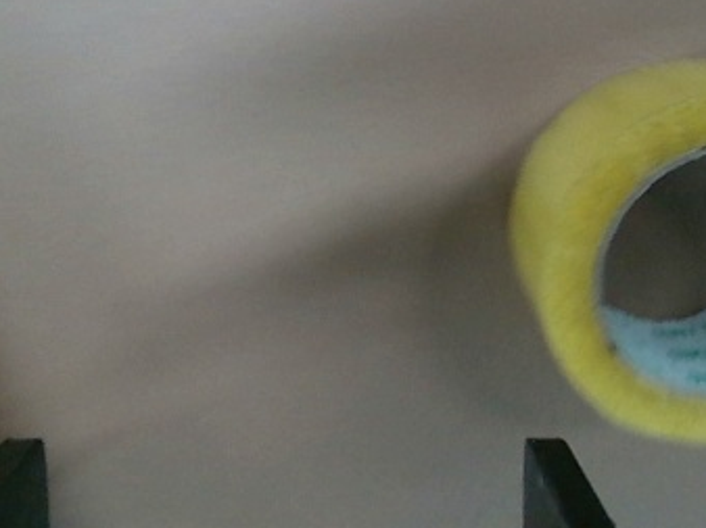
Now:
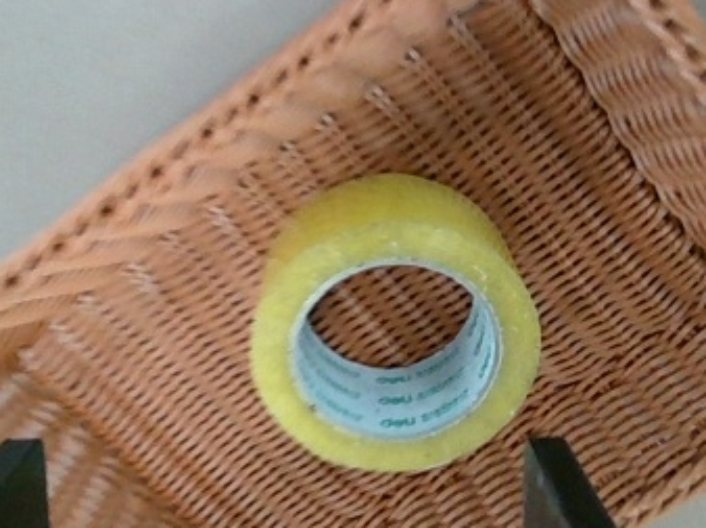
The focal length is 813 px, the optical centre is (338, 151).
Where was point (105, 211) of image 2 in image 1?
out of view
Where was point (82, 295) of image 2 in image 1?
out of view
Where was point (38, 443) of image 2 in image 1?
on the gripper
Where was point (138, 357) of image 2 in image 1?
out of view
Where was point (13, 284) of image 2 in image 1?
out of view
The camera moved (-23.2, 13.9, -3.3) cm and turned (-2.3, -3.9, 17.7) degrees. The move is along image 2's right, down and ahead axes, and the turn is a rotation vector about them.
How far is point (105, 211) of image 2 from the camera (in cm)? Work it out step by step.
In image 1: out of view, so can't triangulate
Depth ≈ 29.2 cm
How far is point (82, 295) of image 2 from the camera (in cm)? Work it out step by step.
In image 1: out of view, so can't triangulate
Depth ≈ 35.5 cm
